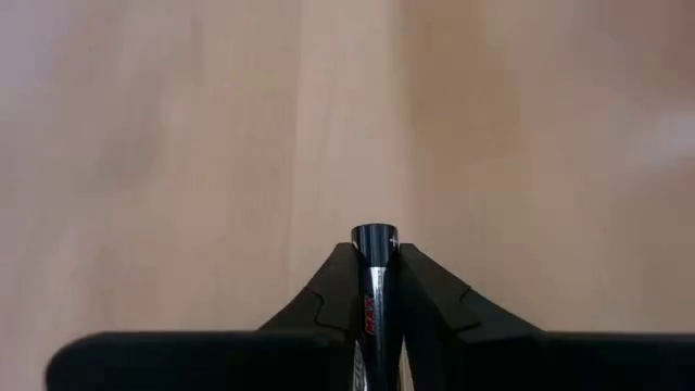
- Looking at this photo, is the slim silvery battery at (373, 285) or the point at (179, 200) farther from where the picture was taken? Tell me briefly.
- I'd go with the point at (179, 200).
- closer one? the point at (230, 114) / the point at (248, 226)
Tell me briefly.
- The point at (248, 226) sits closer.
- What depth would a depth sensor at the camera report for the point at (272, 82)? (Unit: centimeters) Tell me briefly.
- About 16.2 centimetres from the camera.
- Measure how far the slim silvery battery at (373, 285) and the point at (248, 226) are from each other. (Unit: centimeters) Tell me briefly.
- Around 6.1 centimetres, point to point.
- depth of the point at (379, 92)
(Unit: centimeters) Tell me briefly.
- It's 15.7 centimetres away.
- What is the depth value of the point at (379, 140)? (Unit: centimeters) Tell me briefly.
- Its depth is about 14.7 centimetres.
